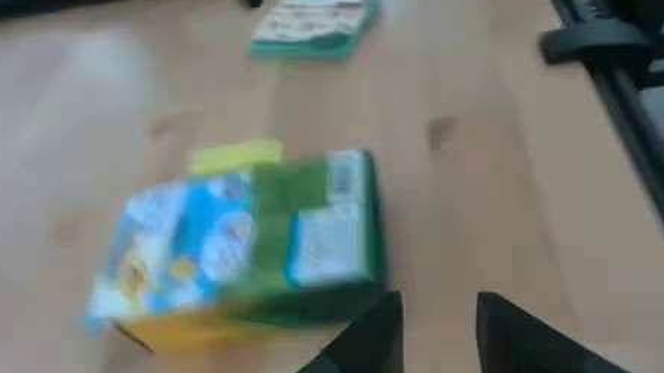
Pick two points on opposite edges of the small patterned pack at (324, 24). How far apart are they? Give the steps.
Actual size ≈ 8.9 cm
Opposite edges: (253, 33), (374, 18)
Size in pixels = √((374 - 253)² + (33 - 18)²) = 122 px
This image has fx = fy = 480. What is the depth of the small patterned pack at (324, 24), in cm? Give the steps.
Depth = focal length × actual size / size in pixels = 480 × 8.9 / 122 = 35.0 cm
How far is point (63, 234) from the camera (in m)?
0.258
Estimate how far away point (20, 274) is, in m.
0.242
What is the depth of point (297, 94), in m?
0.309
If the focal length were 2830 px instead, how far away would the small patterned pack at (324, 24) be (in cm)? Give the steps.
Depth = focal length × actual size / size in pixels = 2830 × 8.9 / 122 = 206.5 cm
